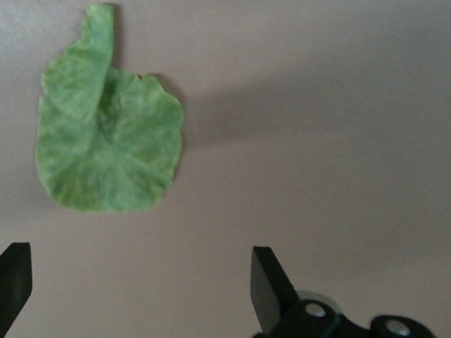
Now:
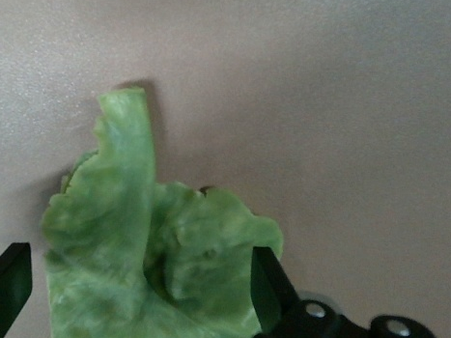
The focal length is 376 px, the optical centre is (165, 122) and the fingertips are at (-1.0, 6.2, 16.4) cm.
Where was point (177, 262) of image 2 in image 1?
[118, 119]
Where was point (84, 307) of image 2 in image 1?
[58, 139]
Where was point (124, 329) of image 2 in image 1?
[81, 155]
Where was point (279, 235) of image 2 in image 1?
[181, 112]
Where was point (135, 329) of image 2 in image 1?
[87, 157]
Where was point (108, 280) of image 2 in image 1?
[76, 121]
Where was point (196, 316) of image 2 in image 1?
[125, 155]
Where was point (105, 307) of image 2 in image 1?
[71, 140]
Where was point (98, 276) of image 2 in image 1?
[69, 120]
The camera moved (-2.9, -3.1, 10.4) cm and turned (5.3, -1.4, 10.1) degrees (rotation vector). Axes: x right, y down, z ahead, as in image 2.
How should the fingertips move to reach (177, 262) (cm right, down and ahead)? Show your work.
Match in image 1: (118, 119)
Lens distortion: small
Corrected for the turn = (118, 119) rotated by (-5.3, 1.4, -10.1) degrees = (130, 161)
Parallax in y = 161 - 262 = -101 px
Pixels from centre = 161 - 122 = 39 px
Depth = (focal length * move down - pixels from centre * move ahead) / parallax = (376 * (-3.1) - 39 * 10.4) / (-101) = (-1165.6 - 405.6) / (-101) = -1571.2 / (-101) = 15.6 cm
Right of the camera = (x - centre x) * depth / focal length = (177 - 165) * 15.6 / 376 = 0.5 cm
Down from the camera = (y - centre y) * depth / focal length = (262 - 122) * 15.6 / 376 = 5.8 cm
Offset = (right, down, depth) - fingertips = (0.5, 5.8, 15.6) - (-1.0, 6.2, 16.4) = (1.5, -0.4, -0.8) cm
Between the fingers? yes
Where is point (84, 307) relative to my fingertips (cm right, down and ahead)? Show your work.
Match in image 1: (58, 139)
Lens distortion: small
Corrected for the turn = (58, 139) rotated by (-5.3, 1.4, -10.1) degrees = (74, 192)
Parallax in y = 192 - 307 = -115 px
Pixels from centre = 192 - 122 = 70 px
Depth = (focal length * move down - pixels from centre * move ahead) / parallax = (376 * (-3.1) - 70 * 10.4) / (-115) = (-1165.6 - 728) / (-115) = -1893.6 / (-115) = 16.5 cm
Right of the camera = (x - centre x) * depth / focal length = (84 - 165) * 16.5 / 376 = -3.6 cm
Down from the camera = (y - centre y) * depth / focal length = (307 - 122) * 16.5 / 376 = 8.1 cm
Offset = (right, down, depth) - fingertips = (-3.6, 8.1, 16.5) - (-1.0, 6.2, 16.4) = (-2.6, 1.9, 0.1) cm
Between the fingers? no
